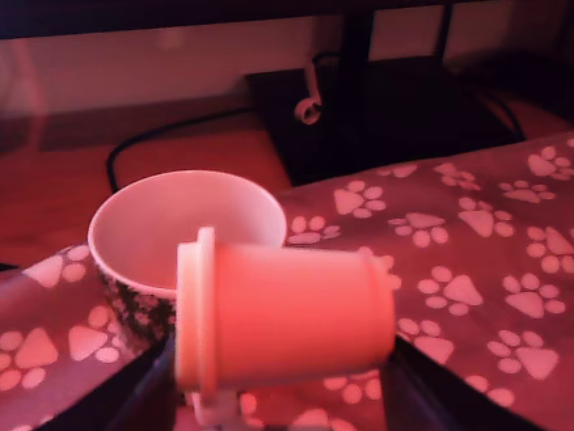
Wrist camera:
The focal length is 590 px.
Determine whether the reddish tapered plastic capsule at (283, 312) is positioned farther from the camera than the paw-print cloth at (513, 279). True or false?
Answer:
false
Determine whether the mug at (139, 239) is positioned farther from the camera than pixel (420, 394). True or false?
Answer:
true
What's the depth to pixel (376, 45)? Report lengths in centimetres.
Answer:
approximately 54.4 cm
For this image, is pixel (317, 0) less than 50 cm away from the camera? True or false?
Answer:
true
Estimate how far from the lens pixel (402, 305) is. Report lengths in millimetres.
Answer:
approximately 318 mm
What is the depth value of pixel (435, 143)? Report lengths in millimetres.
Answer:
approximately 438 mm
